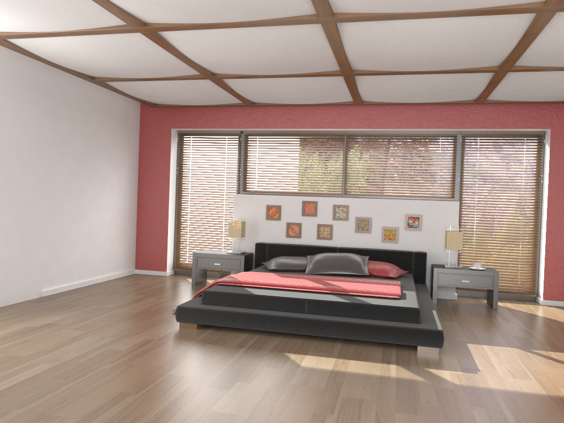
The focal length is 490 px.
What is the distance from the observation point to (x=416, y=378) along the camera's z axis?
10.3 feet

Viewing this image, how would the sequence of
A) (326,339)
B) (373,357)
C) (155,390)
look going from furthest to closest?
1. (326,339)
2. (373,357)
3. (155,390)

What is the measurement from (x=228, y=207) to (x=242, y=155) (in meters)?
0.76

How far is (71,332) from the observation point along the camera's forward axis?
3.92 m

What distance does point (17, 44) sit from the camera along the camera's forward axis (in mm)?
4206

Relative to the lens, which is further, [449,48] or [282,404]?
[449,48]

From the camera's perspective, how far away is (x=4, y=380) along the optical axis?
286 centimetres

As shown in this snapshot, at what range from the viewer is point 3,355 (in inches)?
130

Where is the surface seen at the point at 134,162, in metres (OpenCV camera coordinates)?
(-2.10, -0.69, 6.96)

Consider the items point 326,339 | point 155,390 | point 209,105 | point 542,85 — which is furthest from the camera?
point 209,105

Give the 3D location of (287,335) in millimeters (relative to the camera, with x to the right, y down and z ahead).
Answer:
(48, 1032, 4059)

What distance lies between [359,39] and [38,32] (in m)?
2.51

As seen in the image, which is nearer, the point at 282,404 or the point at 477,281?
the point at 282,404

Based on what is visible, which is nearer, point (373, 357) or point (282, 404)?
point (282, 404)

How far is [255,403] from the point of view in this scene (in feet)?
8.72

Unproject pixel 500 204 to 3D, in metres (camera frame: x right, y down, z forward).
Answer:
(2.74, -0.09, 6.11)

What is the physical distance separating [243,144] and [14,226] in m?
3.16

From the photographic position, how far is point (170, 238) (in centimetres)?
705

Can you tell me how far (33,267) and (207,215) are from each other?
2504mm

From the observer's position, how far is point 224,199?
6962mm

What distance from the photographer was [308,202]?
20.9 feet

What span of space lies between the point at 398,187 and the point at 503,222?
4.49 ft

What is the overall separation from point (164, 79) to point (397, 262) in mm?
3420
